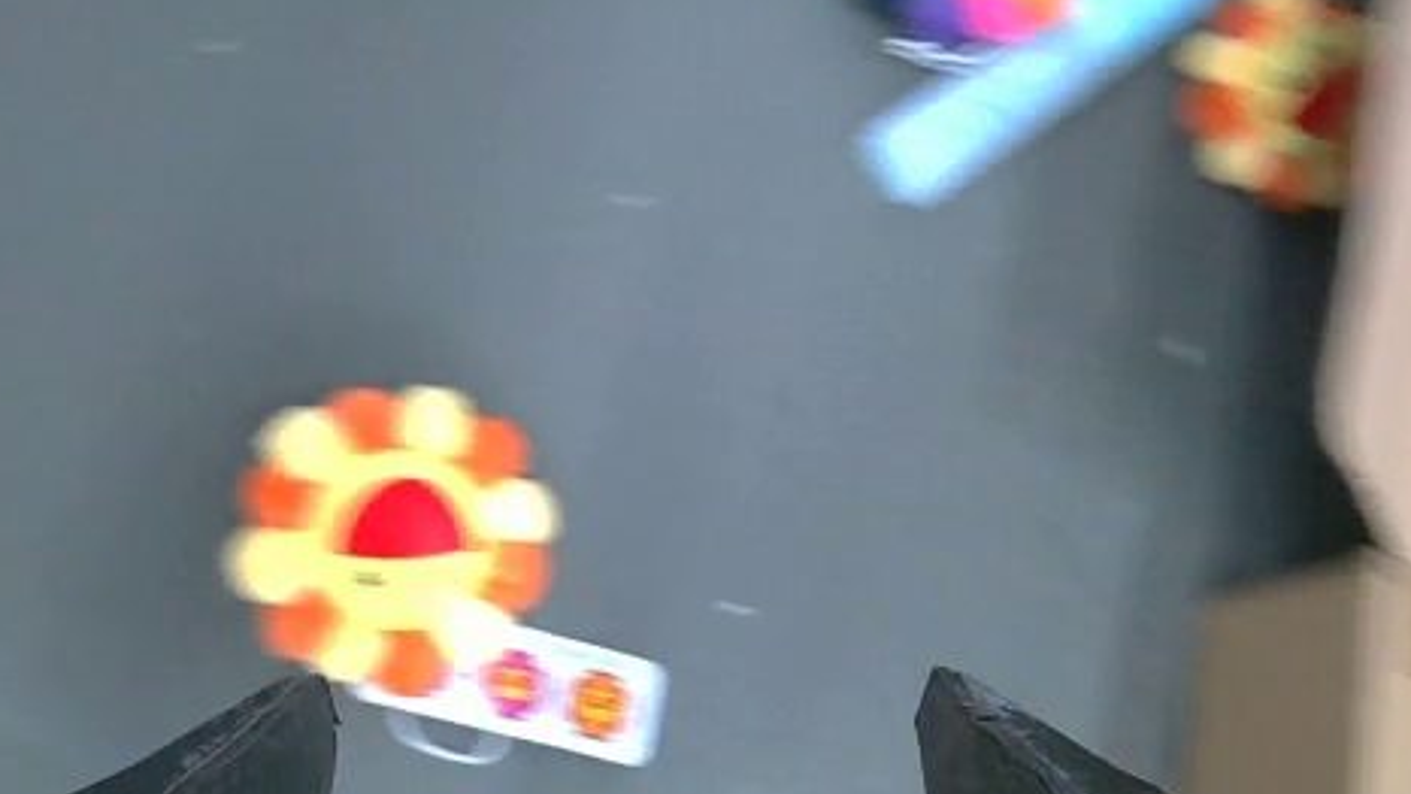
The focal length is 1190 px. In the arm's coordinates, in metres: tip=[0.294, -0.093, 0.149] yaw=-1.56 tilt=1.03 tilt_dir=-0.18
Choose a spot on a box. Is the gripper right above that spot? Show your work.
Box: pixel (1382, 695)
Going straight down, the gripper lands at: (460, 706)
Offset right in the image ≈ 0.208 m
Offset up in the image ≈ 0.003 m
Image right, in the arm's axes = (cos(yaw), sin(yaw)) = (cos(-1.56), sin(-1.56)) = (0.011, -1.000)
Image up, in the arm's axes = (-sin(yaw), cos(yaw)) = (1.000, 0.011)
Move = offset right × image right + offset up × image up = 0.208 × (0.011, -1.000) + 0.003 × (1.000, 0.011) = (0.005, -0.208) m
Target = tip + move = (0.294, -0.093) + (0.005, -0.208) = (0.299, -0.301) m
Length of the move = √(0.005² + (-0.208)²) = 0.208 m
Lined up (within 0.02 m)? 0.208 ≥ 0.02, so no
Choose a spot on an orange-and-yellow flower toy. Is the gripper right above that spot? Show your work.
Orange-and-yellow flower toy: pixel (389, 553)
Going straight down, the gripper lands at: (460, 706)
Offset right in the image ≈ -0.020 m
Offset up in the image ≈ 0.033 m
Image right, in the arm's axes = (cos(yaw), sin(yaw)) = (cos(-1.56), sin(-1.56)) = (0.011, -1.000)
Image up, in the arm's axes = (-sin(yaw), cos(yaw)) = (1.000, 0.011)
Move = offset right × image right + offset up × image up = -0.020 × (0.011, -1.000) + 0.033 × (1.000, 0.011) = (0.033, 0.020) m
Target = tip + move = (0.294, -0.093) + (0.033, 0.020) = (0.327, -0.073) m
Length of the move = √(0.033² + 0.020²) = 0.039 m
Lined up (within 0.02 m)? 0.039 ≥ 0.02, so no
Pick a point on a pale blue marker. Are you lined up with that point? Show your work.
Pale blue marker: pixel (946, 134)
Going straight down, the gripper lands at: (460, 706)
Offset right in the image ≈ 0.124 m
Offset up in the image ≈ 0.151 m
Image right, in the arm's axes = (cos(yaw), sin(yaw)) = (cos(-1.56), sin(-1.56)) = (0.011, -1.000)
Image up, in the arm's axes = (-sin(yaw), cos(yaw)) = (1.000, 0.011)
Move = offset right × image right + offset up × image up = 0.124 × (0.011, -1.000) + 0.151 × (1.000, 0.011) = (0.152, -0.122) m
Target = tip + move = (0.294, -0.093) + (0.152, -0.122) = (0.446, -0.215) m
Length of the move = √(0.152² + (-0.122)²) = 0.195 m
Lined up (within 0.02 m)? 0.195 ≥ 0.02, so no
